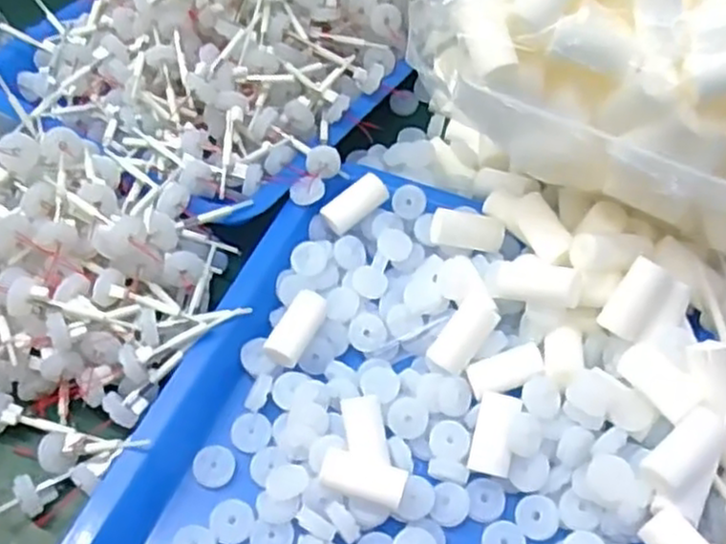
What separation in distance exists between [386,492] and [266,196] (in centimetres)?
19.7

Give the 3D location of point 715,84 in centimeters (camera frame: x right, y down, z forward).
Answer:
(15.3, -8.2, 32.4)

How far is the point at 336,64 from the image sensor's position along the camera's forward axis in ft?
1.624

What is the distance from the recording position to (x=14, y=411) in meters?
0.393

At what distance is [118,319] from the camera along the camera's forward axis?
394mm

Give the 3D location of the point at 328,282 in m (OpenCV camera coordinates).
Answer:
(-0.021, 0.006, 0.440)

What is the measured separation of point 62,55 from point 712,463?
46.7cm

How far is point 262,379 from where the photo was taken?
0.402 metres

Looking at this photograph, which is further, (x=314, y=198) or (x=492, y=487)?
(x=314, y=198)

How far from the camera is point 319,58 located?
0.495 meters

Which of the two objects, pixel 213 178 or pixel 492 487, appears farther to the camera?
pixel 213 178

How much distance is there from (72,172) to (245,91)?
0.118 meters

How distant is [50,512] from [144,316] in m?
0.107

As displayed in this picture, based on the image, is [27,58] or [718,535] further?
[27,58]

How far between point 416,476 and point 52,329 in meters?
0.198

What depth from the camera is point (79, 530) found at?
0.339 m

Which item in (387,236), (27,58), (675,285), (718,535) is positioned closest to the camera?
(718,535)

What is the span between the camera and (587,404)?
1.205 ft

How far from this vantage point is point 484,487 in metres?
0.375

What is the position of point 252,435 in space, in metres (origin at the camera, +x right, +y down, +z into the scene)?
(-0.058, 0.086, 0.391)

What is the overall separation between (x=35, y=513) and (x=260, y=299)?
0.158 metres

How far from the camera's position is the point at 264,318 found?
1.406ft

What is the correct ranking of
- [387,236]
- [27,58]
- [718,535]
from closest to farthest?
1. [718,535]
2. [387,236]
3. [27,58]
